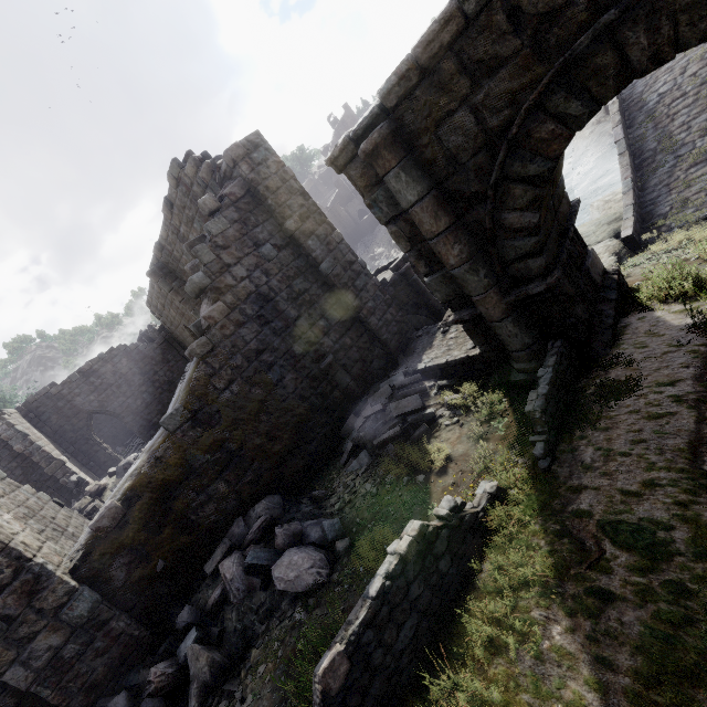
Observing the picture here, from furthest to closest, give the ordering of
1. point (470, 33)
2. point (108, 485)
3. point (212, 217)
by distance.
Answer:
1. point (108, 485)
2. point (212, 217)
3. point (470, 33)

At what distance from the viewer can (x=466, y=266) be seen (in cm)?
595

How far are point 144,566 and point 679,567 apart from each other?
8044mm

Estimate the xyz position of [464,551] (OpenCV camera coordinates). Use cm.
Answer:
(136, 242, 432)

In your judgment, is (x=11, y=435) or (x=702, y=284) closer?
(x=702, y=284)

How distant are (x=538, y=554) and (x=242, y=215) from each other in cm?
927

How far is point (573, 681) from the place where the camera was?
279 centimetres

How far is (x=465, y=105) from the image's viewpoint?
4734 mm

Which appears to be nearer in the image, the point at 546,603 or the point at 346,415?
the point at 546,603

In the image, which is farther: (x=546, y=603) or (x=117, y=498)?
(x=117, y=498)

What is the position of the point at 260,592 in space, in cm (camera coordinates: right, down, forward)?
(-160, 409, 604)

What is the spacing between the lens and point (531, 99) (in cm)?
427

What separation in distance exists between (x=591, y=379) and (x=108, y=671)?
943 cm

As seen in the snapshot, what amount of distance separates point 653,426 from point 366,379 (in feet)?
23.0

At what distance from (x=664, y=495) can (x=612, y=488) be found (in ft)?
1.47

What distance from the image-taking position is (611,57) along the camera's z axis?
12.5ft

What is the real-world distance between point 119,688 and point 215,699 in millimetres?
2410

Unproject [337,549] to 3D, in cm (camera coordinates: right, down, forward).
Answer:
(-27, 335, 603)

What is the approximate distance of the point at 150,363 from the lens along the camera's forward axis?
2478 centimetres

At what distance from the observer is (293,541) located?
651 centimetres

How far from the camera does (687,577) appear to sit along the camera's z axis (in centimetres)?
292

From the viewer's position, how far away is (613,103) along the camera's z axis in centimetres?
1405

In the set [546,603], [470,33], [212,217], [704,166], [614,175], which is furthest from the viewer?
[614,175]
